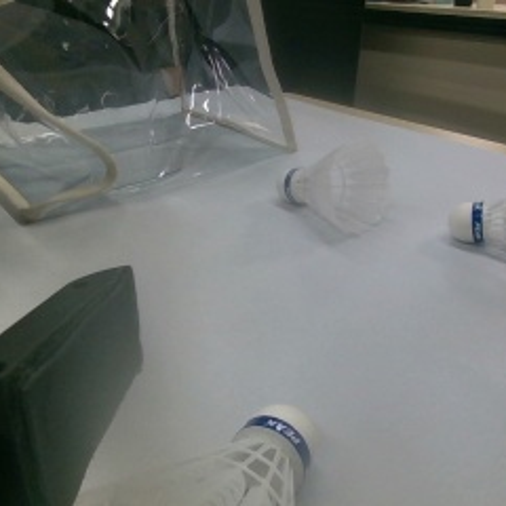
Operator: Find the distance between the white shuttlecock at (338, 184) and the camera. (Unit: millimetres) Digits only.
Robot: 311
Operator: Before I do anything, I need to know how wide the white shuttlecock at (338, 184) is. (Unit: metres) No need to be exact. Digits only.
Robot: 0.06
